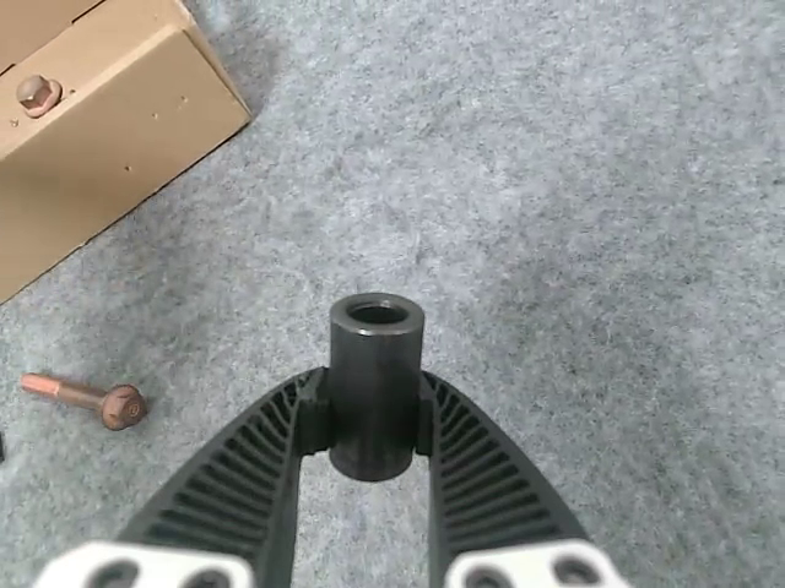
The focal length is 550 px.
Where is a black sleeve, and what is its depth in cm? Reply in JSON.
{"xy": [374, 366], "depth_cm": 11.6}
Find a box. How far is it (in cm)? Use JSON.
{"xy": [111, 134], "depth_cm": 26.8}
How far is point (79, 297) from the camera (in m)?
0.296
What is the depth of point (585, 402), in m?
0.212
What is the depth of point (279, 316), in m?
0.260
